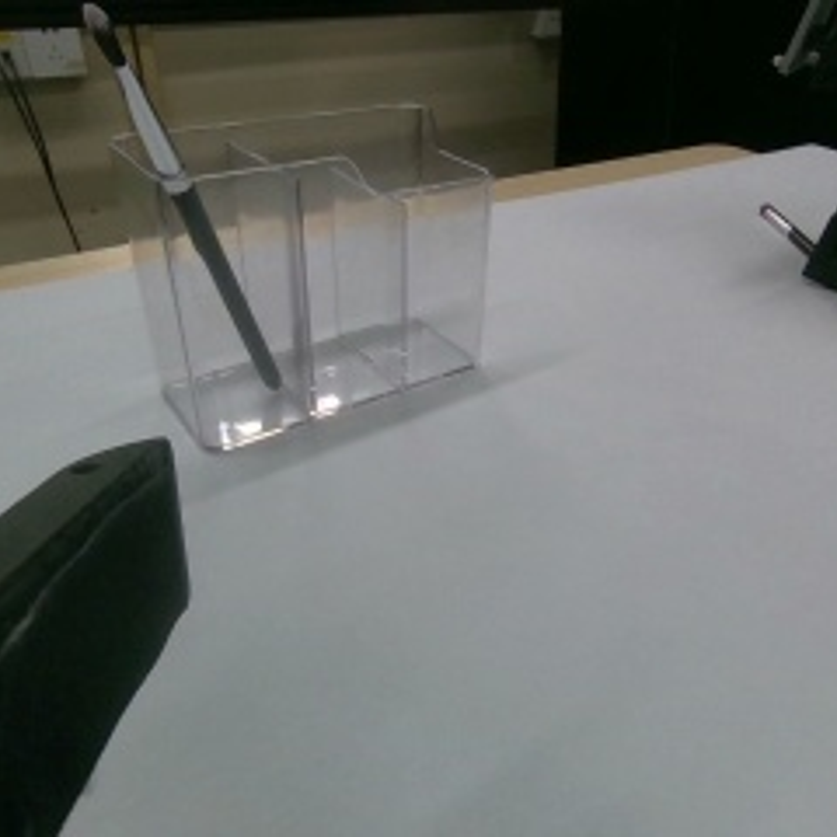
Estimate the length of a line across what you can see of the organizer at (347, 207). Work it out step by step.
Physical size ≈ 13.1 cm
Edges: (144, 299), (486, 232)
Size in pixels = √((486 - 144)² + (299 - 232)²) = 349 px
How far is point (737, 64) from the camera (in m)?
1.341
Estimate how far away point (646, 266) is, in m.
0.444
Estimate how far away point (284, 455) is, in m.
0.281
